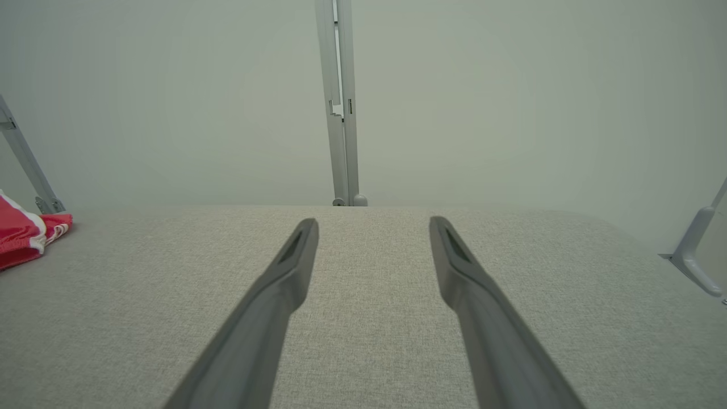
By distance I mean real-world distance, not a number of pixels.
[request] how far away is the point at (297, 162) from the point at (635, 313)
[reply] 70.5 centimeters.
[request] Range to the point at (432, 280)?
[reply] 30.7 centimeters.
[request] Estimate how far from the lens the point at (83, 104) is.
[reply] 75.0 centimeters.
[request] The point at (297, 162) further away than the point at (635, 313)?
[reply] Yes.
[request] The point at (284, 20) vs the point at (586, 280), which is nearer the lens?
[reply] The point at (586, 280).
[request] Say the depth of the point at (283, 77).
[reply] 67.2 centimeters.
